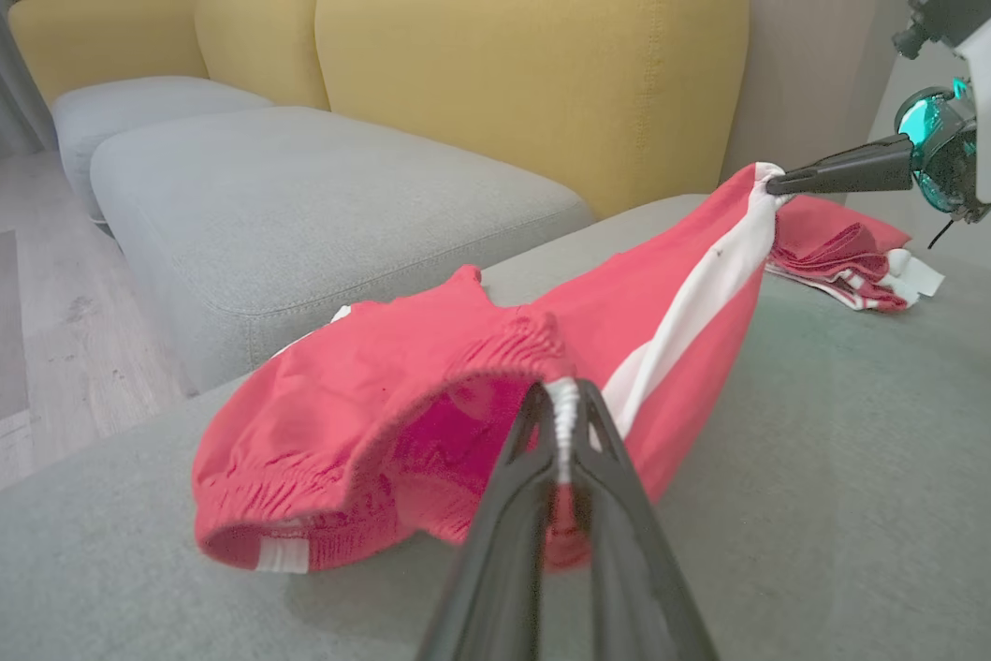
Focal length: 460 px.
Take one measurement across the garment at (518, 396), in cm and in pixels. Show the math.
Real span ~ 20.9 cm
Endpoints: (198, 509), (751, 315)
Apparent span = sqrt((751 - 198)**2 + (509 - 315)**2) = 586 px
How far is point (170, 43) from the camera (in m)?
1.823
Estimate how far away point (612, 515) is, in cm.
7.0
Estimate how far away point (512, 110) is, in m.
0.824
